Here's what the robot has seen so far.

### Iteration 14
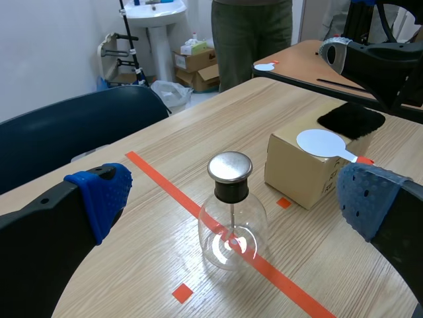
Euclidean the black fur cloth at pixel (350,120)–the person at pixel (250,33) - 88.8 centimeters
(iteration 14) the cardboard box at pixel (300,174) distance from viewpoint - 40.2 centimeters
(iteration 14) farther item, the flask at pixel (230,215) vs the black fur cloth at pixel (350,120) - The black fur cloth

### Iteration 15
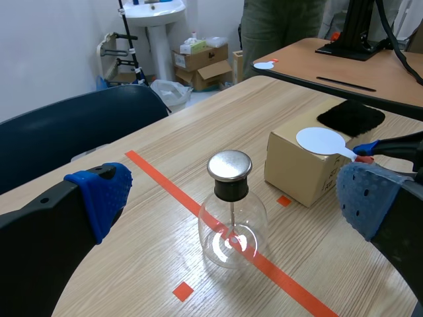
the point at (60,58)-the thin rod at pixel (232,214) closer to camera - The thin rod at pixel (232,214)
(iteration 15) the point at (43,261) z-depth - 7.0 centimeters

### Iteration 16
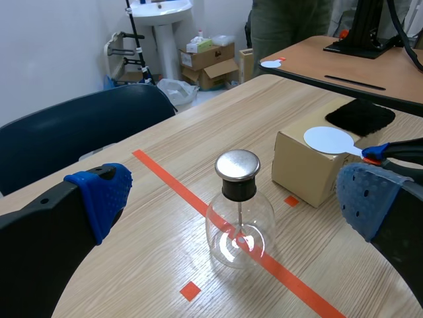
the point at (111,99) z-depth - 65.2 centimeters
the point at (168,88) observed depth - 209.3 centimeters

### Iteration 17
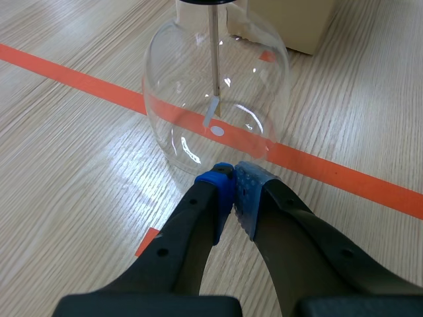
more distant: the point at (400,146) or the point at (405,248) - The point at (400,146)
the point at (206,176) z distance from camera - 12.5 centimeters
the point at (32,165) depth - 20.0 centimeters
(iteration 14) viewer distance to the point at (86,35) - 181.4 centimeters
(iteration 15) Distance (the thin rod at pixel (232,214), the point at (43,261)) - 24.5 centimeters
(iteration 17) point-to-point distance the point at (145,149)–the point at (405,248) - 19.0 centimeters
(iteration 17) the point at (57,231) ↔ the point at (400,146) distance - 26.0 centimeters
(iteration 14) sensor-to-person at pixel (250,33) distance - 114.5 centimeters
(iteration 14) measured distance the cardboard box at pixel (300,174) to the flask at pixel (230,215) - 15.6 centimeters
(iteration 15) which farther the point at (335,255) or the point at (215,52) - The point at (215,52)
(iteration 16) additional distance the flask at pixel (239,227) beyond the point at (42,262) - 24.2 centimeters
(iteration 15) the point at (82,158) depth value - 55.8 centimeters
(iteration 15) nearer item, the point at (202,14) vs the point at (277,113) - The point at (277,113)
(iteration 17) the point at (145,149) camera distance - 20.6 centimeters
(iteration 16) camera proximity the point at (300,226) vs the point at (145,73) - The point at (300,226)
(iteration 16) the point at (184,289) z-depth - 33.3 centimeters
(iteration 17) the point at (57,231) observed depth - 17.2 centimeters
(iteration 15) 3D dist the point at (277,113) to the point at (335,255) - 39.6 centimeters
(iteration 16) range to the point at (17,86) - 101.9 centimeters
